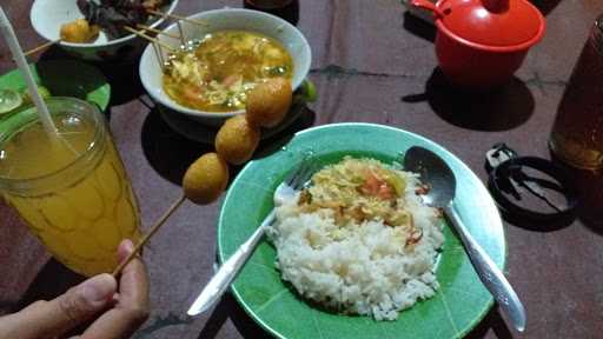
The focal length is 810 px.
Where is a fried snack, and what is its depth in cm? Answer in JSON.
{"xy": [237, 140], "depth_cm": 58.7}
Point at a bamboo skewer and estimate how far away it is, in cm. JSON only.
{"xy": [148, 236], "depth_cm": 53.3}
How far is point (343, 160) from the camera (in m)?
0.685
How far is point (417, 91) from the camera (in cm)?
79.2
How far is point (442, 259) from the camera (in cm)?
61.8
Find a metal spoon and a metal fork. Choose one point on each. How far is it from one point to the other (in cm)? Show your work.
Metal spoon: at (475, 252), depth ≈ 60.7 cm
Metal fork: at (249, 244), depth ≈ 61.4 cm
Gap in the image plane ≈ 16.9 cm
Depth gap = 61.4 - 60.7 = 0.7 cm
Total distance = √(gap in the image plane² + depth gap²) = √(16.9² + 0.7²) = 16.9 cm
